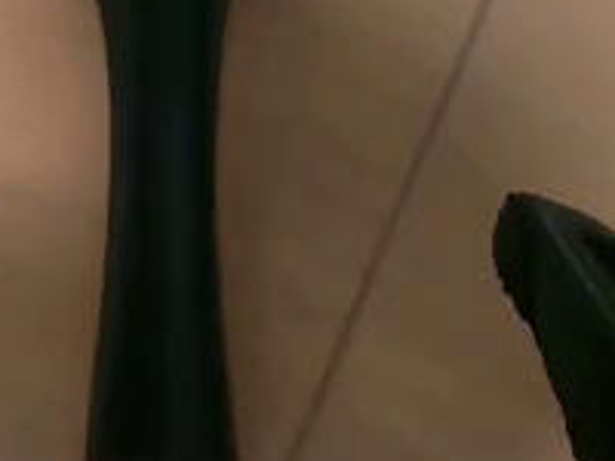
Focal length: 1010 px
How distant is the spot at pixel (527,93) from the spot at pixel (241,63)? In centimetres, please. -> 4.5 centimetres.
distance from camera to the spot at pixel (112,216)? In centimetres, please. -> 14.3 centimetres.
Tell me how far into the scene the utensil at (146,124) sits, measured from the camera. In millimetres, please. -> 144 millimetres.
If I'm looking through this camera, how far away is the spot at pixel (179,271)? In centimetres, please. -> 13.9 centimetres.
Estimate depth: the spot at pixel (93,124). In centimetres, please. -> 15.3 centimetres.
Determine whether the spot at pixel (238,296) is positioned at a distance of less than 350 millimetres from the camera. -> Yes.
